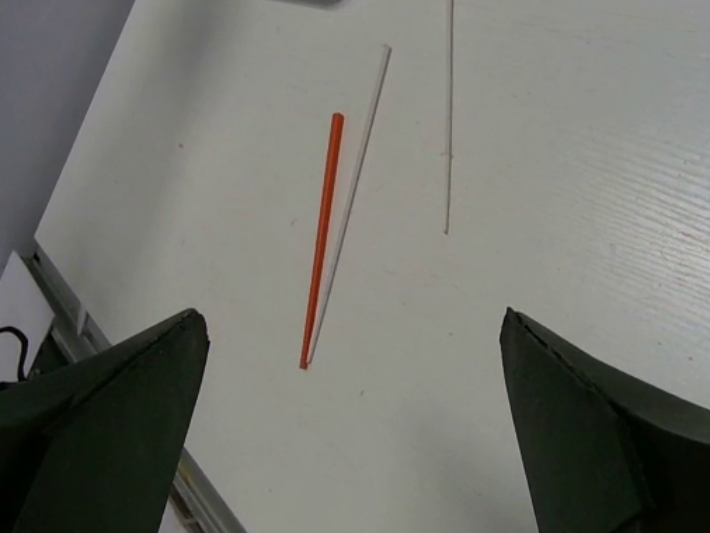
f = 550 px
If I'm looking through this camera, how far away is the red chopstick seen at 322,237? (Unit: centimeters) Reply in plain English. The camera is 39.6 cm from the red chopstick seen at 322,237.
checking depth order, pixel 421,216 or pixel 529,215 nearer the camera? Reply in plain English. Pixel 529,215.
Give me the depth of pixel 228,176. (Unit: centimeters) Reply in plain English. Roughly 49.0 cm from the viewpoint.
